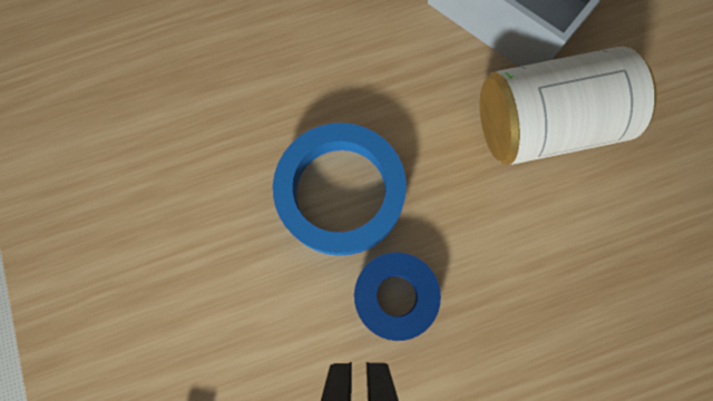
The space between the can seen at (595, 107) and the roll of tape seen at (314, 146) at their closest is 0.077m.
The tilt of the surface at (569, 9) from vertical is 90 degrees.
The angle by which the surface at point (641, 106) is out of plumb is 53 degrees.
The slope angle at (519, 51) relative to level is 90 degrees.
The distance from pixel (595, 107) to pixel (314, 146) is 0.213m.
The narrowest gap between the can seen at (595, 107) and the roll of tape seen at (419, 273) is 0.102m.
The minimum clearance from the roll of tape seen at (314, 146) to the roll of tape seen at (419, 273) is 0.010m.
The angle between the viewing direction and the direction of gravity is 13 degrees.
